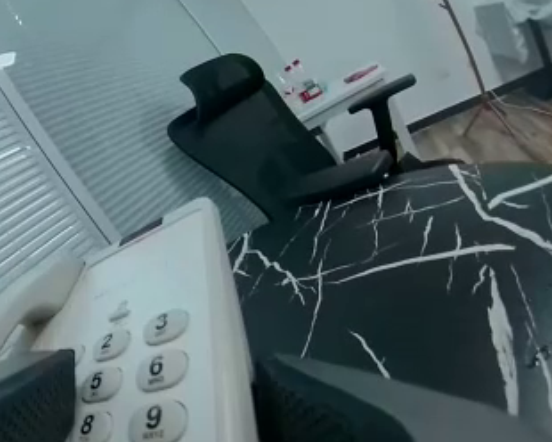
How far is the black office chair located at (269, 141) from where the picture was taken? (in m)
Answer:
Its depth is about 0.895m.
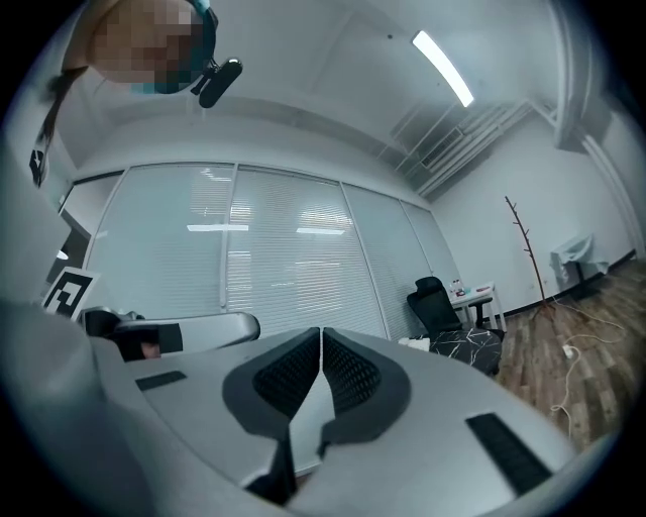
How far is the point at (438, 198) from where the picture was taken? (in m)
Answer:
Its depth is about 2.574m.
